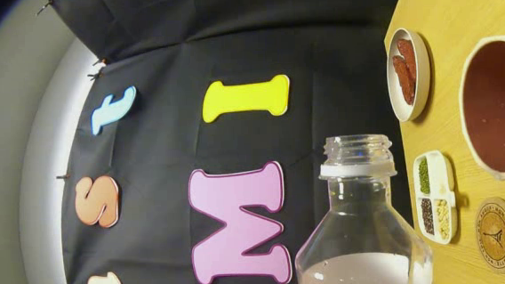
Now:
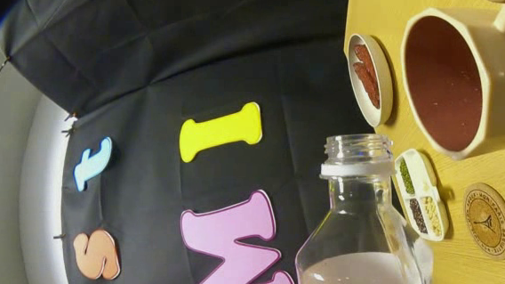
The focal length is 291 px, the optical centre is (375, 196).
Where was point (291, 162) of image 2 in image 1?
[310, 138]
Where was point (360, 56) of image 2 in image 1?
[402, 50]
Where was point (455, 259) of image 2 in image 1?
[456, 265]
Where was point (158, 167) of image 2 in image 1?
[177, 123]
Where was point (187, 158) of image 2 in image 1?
[208, 118]
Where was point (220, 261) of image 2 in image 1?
[222, 225]
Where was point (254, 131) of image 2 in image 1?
[280, 103]
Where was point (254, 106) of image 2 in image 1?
[285, 79]
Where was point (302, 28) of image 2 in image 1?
[347, 11]
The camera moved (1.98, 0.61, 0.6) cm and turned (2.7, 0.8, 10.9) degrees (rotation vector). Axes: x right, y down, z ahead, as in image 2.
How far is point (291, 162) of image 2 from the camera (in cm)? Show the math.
In image 1: (310, 138)
Lens distortion: too large to triangulate
Estimated depth ≈ 82.3 cm
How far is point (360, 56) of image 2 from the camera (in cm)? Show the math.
In image 1: (402, 50)
Lens distortion: too large to triangulate
Estimated depth ≈ 56.1 cm
